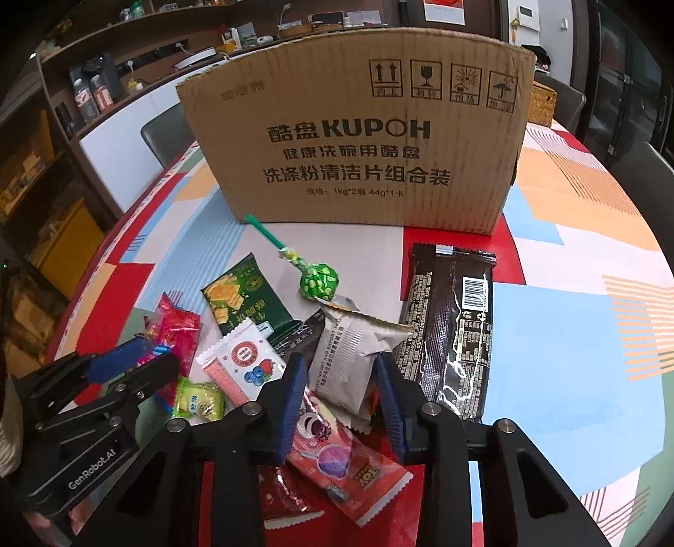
Straight-line distance, the point at (185,149) to the point at (420,244) in cm? Roughly is fine. They're about 55 cm apart.
From the camera, how far is the point at (127,192) in cm? Roughly is fine. Roughly 70 cm from the viewpoint.
If I'm looking through this camera, how far away is the point at (557,359) in cm? Roughly is fine. Roughly 12 cm from the viewpoint.
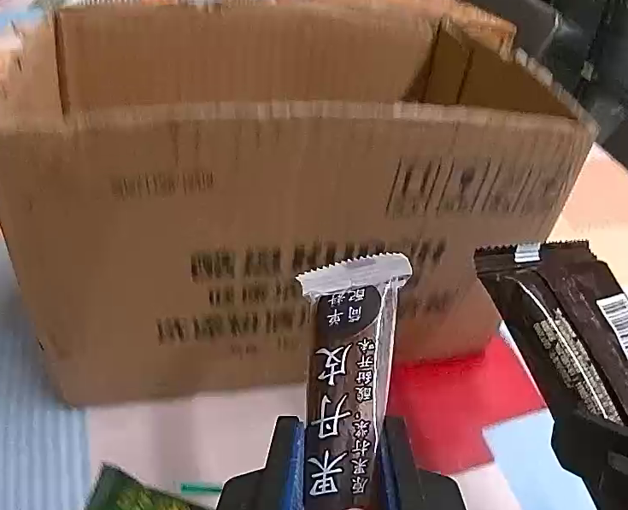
Straight-line distance, the point at (570,106) to the point at (168,380) in cm? Roughly is fine. They're about 22 cm apart.
From the camera, how far is the point at (112,471) in cm? Roughly is fine. Roughly 21 cm from the viewpoint.
If I'm looking through this camera, how far away is the point at (88,172) in cm? Roughly is fine. Roughly 15 cm from the viewpoint.
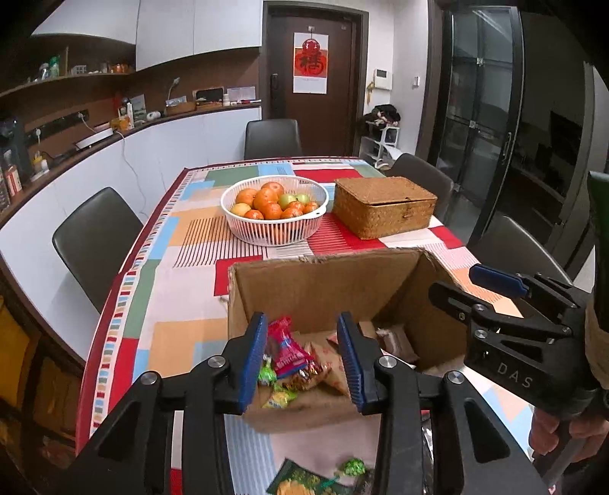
Straight-line distance, the point at (211,243) to the point at (389,144) in cm? Roughly is fine. They're about 199 cm apart.
From the camera, how far is the point at (173,104) in cm? Roughly is fine. Roughly 143 cm from the viewpoint.
If I'm looking through this camera, how far away is the point at (294,455) in cm? Roughly is fine. Roughly 20 cm from the viewpoint.
